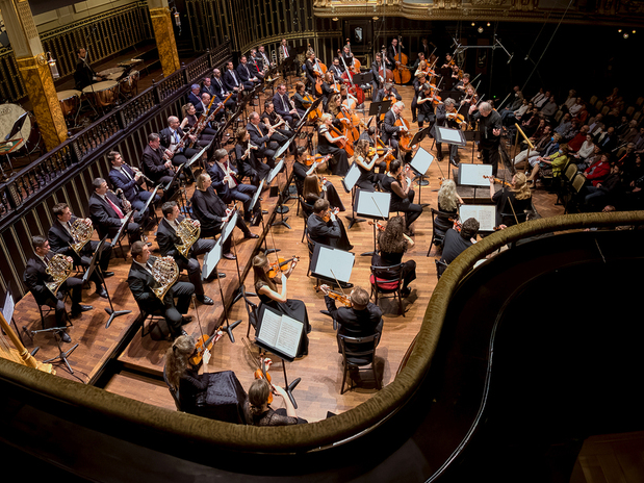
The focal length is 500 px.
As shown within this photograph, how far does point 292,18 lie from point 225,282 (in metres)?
14.4

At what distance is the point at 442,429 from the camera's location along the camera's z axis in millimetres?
2208

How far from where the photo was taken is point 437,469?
2.01 m

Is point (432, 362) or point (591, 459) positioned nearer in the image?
point (432, 362)

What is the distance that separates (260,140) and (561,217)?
21.9 feet

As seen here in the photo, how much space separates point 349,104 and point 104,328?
21.7 ft

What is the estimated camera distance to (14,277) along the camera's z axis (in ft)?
22.0

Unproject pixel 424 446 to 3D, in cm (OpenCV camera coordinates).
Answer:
(43, 85, 210)

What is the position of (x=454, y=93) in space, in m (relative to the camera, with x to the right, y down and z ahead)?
(3.02, -3.40, 11.53)

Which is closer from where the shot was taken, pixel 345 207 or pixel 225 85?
pixel 345 207

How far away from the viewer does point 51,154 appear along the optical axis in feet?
24.1

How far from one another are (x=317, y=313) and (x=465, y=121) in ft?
21.6

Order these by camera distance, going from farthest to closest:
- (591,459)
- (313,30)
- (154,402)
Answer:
(313,30) > (154,402) > (591,459)

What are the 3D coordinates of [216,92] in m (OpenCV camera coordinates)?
(-2.46, -3.50, 11.73)

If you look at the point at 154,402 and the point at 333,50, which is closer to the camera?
the point at 154,402

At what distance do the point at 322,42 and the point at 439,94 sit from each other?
25.8 ft

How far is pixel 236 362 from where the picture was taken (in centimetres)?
552

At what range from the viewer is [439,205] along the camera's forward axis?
709 cm

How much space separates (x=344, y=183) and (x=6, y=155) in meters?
5.63

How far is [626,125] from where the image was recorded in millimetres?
9599

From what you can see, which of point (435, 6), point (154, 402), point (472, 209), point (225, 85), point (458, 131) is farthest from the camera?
point (435, 6)

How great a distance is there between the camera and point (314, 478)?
181 centimetres

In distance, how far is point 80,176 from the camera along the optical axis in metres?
8.04
